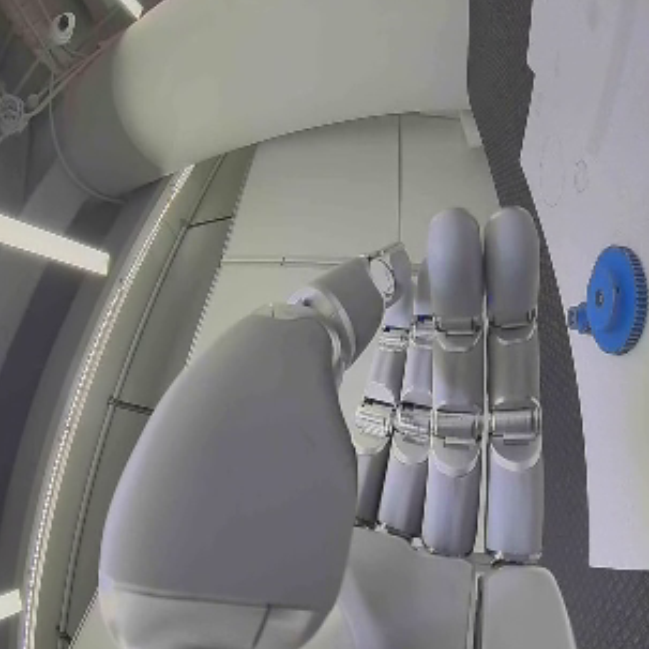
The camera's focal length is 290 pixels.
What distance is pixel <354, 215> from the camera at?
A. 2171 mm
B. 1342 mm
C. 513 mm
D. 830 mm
B
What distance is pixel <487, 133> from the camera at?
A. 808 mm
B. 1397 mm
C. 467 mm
C
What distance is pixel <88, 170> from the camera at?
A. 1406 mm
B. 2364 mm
A
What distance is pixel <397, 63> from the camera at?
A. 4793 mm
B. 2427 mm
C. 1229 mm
C
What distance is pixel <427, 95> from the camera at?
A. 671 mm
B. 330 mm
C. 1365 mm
C
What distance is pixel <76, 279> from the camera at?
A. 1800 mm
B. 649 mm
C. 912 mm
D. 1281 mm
D
